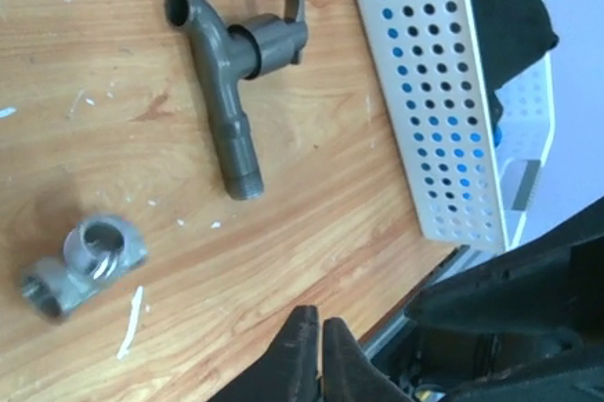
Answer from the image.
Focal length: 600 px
> If you slide a card upward over the picture from the bottom, which of the dull-grey lever faucet or the fitting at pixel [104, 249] disappears sooner?
A) the fitting
B) the dull-grey lever faucet
A
> Is a leftward move in the image the correct choice for getting from the dull-grey lever faucet to the fitting?
A) no
B) yes
B
> Cutting the photo along a vertical line between the fitting and the dull-grey lever faucet, which half, right or left, would the dull-grey lever faucet end up in?
A) left
B) right
B
> In a left-to-right scan of the image, is the white perforated basket at pixel [470, 177] met before or after the midpoint?
A) before
B) after
B
